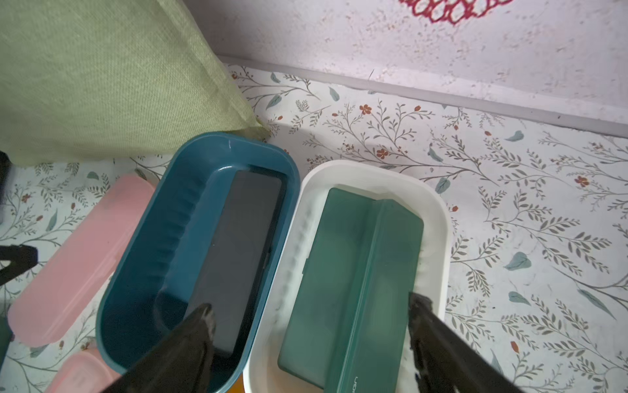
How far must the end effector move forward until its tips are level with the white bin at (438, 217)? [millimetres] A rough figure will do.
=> 139 mm.
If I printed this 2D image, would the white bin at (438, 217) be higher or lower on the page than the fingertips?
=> Higher.
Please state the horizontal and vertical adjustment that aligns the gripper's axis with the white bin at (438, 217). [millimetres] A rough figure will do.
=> Right 136 mm and down 40 mm.
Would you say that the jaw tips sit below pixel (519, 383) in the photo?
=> No.
